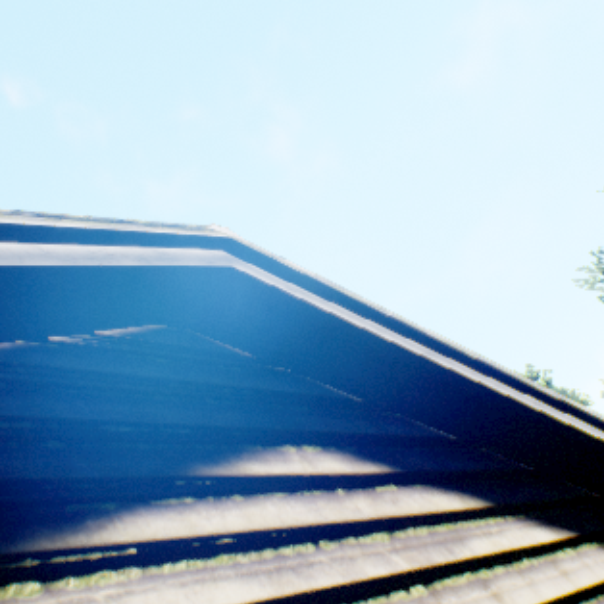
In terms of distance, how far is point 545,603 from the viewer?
11.3 ft

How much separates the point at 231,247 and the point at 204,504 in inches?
52.0

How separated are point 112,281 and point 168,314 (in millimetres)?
810

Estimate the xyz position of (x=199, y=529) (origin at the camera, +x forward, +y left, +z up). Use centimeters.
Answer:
(239, 40, -86)

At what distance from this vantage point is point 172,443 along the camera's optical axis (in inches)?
105

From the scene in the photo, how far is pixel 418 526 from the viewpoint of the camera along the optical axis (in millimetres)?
3301

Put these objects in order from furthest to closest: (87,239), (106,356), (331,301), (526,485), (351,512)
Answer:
(526,485) → (331,301) → (351,512) → (106,356) → (87,239)

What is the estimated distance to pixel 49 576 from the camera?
1.89 meters

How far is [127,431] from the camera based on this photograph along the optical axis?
8.39 feet

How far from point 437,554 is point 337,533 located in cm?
66

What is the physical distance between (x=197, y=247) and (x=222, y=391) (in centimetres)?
75

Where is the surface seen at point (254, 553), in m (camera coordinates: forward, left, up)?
(2.47, 0.19, -0.97)

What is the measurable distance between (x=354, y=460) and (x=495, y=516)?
3.56 ft

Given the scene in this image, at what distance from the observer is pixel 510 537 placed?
379 cm

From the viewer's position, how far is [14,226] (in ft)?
6.94

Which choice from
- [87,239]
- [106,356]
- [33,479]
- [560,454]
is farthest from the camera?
[560,454]

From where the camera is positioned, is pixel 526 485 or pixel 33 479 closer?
pixel 33 479

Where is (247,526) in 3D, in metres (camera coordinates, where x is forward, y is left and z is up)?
(2.55, 0.23, -0.90)

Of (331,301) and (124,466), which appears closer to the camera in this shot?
(124,466)

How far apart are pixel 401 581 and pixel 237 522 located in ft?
2.80

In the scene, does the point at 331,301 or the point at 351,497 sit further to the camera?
the point at 331,301

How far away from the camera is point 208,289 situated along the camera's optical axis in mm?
3354

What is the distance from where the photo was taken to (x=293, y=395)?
3588mm
